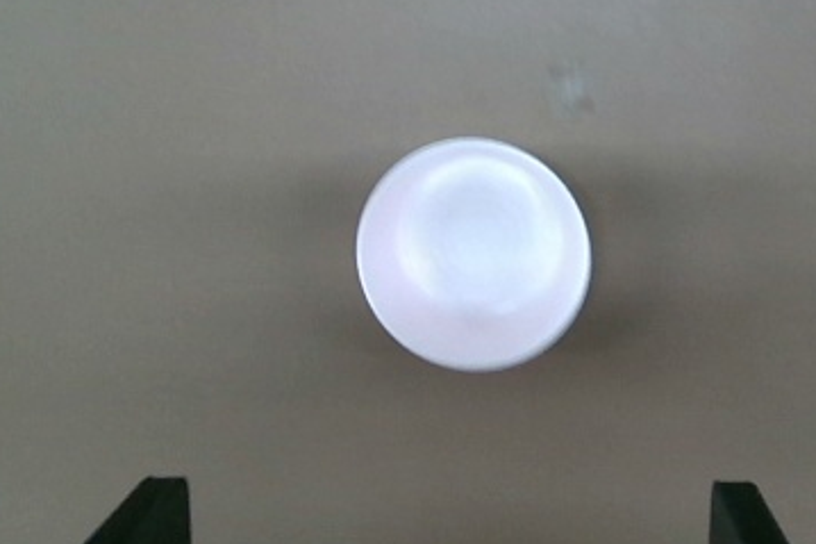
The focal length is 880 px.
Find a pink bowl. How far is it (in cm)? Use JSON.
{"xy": [473, 251], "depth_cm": 49.6}
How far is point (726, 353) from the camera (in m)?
0.498
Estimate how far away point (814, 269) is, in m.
0.490
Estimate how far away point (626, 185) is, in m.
0.489
